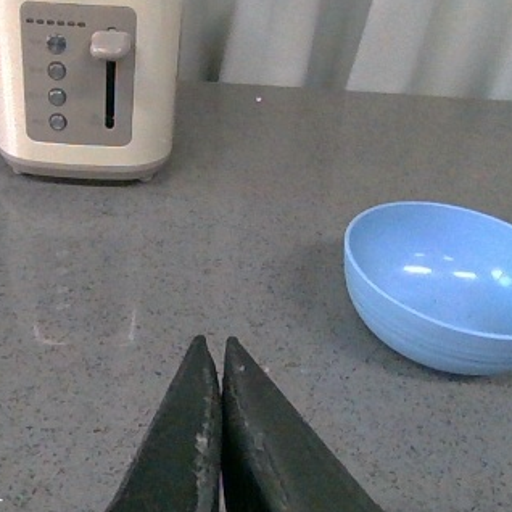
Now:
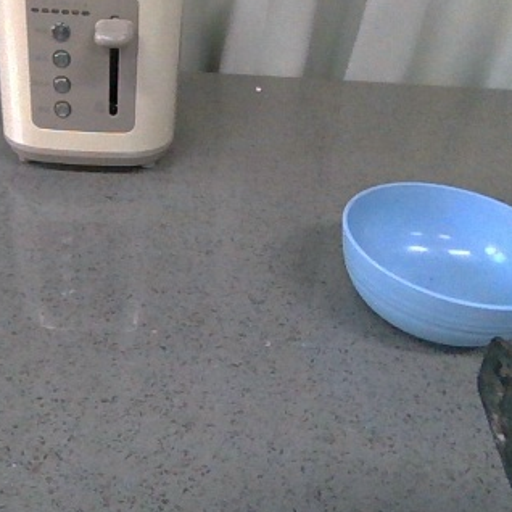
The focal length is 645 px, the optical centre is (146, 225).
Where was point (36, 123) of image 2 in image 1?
[30, 135]
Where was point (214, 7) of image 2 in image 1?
[214, 14]
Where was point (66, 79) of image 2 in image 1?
[62, 91]
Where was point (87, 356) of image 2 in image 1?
[80, 382]
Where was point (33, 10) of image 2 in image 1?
[27, 21]
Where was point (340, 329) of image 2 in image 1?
[341, 354]
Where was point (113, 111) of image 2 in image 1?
[109, 124]
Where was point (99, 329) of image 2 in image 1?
[92, 353]
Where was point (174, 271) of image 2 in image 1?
[171, 291]
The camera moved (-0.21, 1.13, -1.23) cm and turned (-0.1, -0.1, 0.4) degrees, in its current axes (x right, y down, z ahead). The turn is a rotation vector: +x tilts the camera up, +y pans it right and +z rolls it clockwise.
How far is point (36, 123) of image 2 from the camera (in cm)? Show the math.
Match in image 1: (30, 135)
Lens distortion: small
Corrected for the turn = (30, 135) rotated by (0.1, 0.1, -0.4) degrees = (31, 135)
Shift in y = 135 - 123 = 12 px
Pixels from centre = 135 - 225 = -90 px
Depth = (focal length · move down - pixels from centre · move ahead) / shift = (645 · 1.13 - (-90) · (-1.23)) / 12 = (728.85 - 110.7) / 12 = 618.15 / 12 = 51.5 cm
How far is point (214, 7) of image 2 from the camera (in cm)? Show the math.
Match in image 1: (214, 14)
Lens distortion: small
Corrected for the turn = (214, 14) rotated by (0.1, 0.1, -0.4) degrees = (214, 12)
Shift in y = 12 - 7 = 5 px, too small to triangulate
Depth by eye ≈ 75.9 cm
